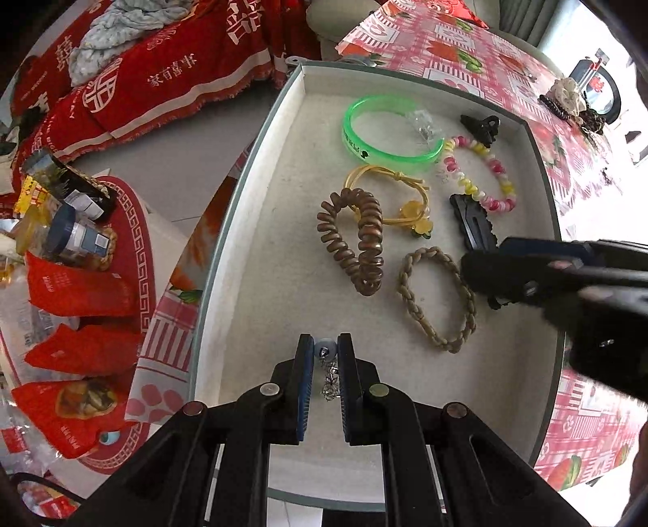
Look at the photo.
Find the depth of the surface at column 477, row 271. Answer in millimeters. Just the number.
90
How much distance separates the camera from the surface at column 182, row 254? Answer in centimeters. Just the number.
12.6
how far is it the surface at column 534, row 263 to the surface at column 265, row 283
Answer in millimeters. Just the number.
134
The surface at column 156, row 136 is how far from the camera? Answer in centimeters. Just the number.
83.3
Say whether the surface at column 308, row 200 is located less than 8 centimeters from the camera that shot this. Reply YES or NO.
NO
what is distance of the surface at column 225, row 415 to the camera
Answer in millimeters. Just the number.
69
